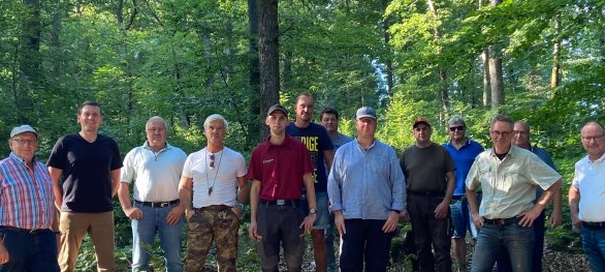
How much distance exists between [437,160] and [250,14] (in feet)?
31.9

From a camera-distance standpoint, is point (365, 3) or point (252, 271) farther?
point (365, 3)

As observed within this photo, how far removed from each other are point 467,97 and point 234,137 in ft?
67.7

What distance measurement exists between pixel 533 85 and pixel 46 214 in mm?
28197

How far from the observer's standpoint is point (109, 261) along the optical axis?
16.7 ft

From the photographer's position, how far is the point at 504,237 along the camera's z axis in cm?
446

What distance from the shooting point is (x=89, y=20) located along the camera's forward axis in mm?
24102

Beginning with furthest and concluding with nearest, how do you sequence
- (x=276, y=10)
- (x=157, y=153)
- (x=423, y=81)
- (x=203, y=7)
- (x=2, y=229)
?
(x=423, y=81) > (x=203, y=7) > (x=276, y=10) > (x=157, y=153) > (x=2, y=229)

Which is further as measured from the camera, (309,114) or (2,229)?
(309,114)

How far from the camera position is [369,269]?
4944mm

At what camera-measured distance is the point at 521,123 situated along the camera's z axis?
5.54 meters

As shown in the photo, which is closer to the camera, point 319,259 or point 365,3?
point 319,259

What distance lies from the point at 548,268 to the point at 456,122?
9.30 ft

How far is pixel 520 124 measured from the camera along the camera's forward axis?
218 inches

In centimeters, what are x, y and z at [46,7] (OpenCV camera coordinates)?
(-605, -304, 1218)

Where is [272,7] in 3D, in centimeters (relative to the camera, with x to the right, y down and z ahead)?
(-45, -189, 748)

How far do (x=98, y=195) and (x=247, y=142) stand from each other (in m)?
6.94

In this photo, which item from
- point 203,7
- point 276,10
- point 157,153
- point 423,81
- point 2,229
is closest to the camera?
point 2,229

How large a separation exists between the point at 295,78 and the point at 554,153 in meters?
10.5

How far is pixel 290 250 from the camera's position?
4855 mm

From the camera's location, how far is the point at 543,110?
6.27 metres

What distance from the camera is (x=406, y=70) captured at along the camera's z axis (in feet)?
22.9

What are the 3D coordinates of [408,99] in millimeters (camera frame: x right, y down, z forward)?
(4464, -1526, 21393)
